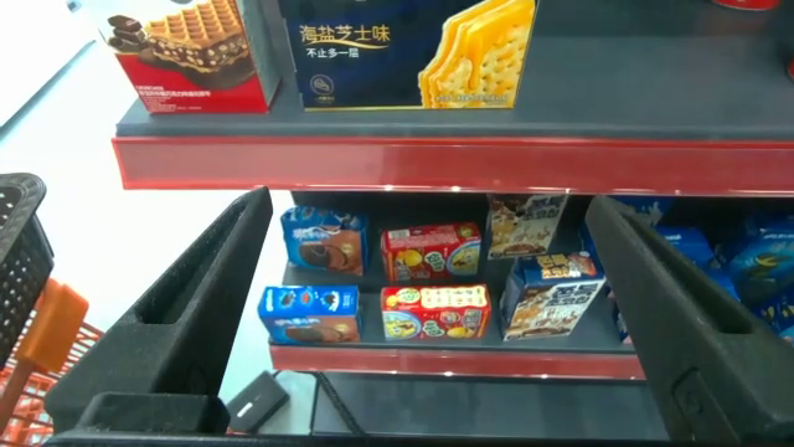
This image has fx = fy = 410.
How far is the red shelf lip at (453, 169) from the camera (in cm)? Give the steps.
True size ≈ 3.8 cm
Edges: (453, 138), (453, 190)
Apparent size = 190 − 138 = 52 px
Distance from the camera = focal length × true size ÷ apparent size = 410 × 3.8 ÷ 52 = 30.0 cm
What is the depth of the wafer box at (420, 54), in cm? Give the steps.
True size ≈ 14.9 cm
Edges: (293, 54), (525, 54)
Apparent size = 525 − 293 = 232 px
Distance from the camera = focal length × true size ÷ apparent size = 410 × 14.9 ÷ 232 = 26.3 cm
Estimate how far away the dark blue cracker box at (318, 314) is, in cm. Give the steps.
True size ≈ 12.5 cm
Edges: (259, 314), (357, 314)
Apparent size = 357 − 259 = 98 px
Distance from the camera = focal length × true size ÷ apparent size = 410 × 12.5 ÷ 98 = 52.3 cm
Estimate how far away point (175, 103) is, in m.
0.284
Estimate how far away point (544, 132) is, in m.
0.276
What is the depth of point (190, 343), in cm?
8.0
